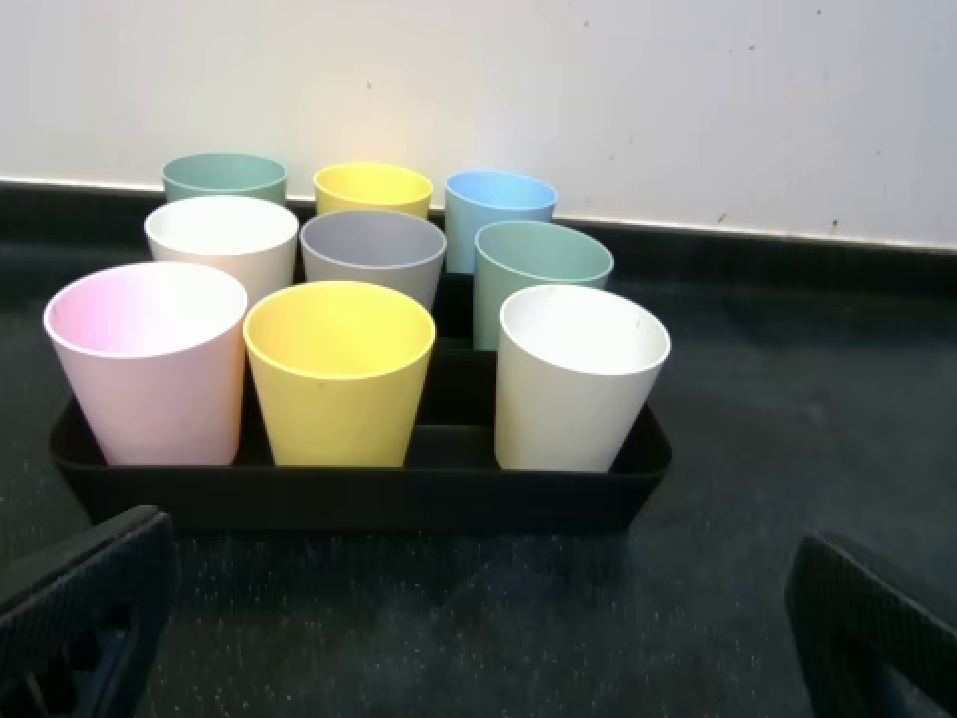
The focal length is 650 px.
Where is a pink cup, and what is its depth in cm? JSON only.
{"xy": [140, 320], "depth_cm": 30.1}
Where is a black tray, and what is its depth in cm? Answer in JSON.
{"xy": [451, 491], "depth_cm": 28.2}
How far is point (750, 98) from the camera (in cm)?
47.7
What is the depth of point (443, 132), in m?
0.493
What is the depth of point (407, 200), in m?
0.464
